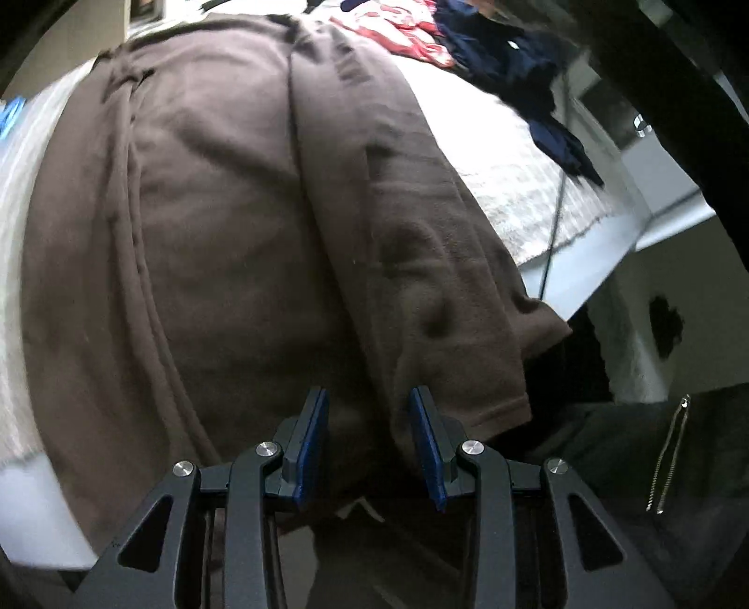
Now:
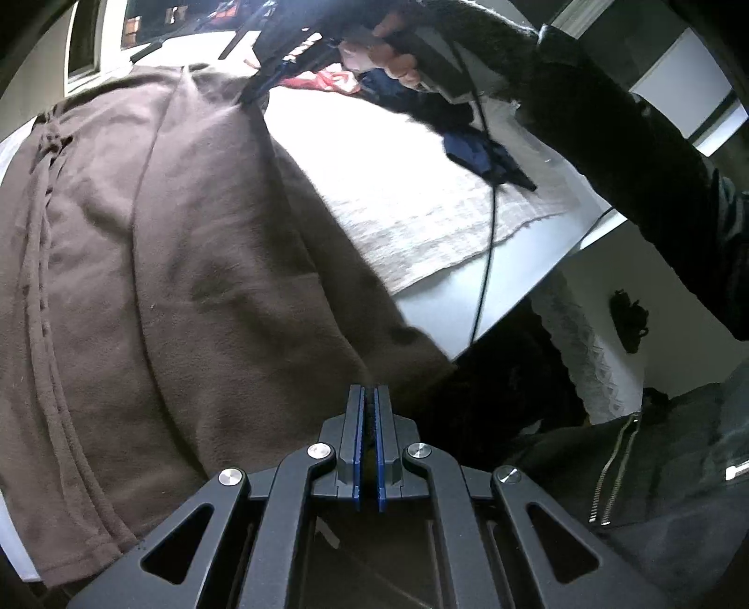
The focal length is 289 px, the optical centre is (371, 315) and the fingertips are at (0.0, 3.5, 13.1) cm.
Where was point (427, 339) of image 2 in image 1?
[548, 309]
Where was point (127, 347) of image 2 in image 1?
[263, 295]
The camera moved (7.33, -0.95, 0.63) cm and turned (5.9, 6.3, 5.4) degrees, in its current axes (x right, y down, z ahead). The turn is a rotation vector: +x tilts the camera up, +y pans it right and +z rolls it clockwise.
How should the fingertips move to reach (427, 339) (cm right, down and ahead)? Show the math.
Same point in image 1: (548, 309)
Lens distortion: too large to triangulate
Depth by eye ≈ 18.7 cm
Right of the camera = (x − centre x) × depth ÷ focal length = (427 − 371) × 18.7 ÷ 289 = 3.6 cm
Down from the camera = (y − centre y) × depth ÷ focal length = (339 − 315) × 18.7 ÷ 289 = 1.6 cm
Offset = (right, down, depth) − fingertips = (3.6, 1.6, 18.7) − (0.0, 3.5, 13.1) = (3.6, -1.9, 5.6) cm
Would closing now pinch that exact spot? no
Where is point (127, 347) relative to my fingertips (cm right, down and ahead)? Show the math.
Same point in image 1: (263, 295)
Lens distortion: too large to triangulate
Depth by eye ≈ 11.8 cm
Right of the camera ≈ -13.7 cm
Down from the camera ≈ 1.8 cm
Offset = (right, down, depth) − fingertips = (-13.7, 1.8, 11.8) − (0.0, 3.5, 13.1) = (-13.7, -1.7, -1.3) cm
Would closing now pinch that exact spot? no
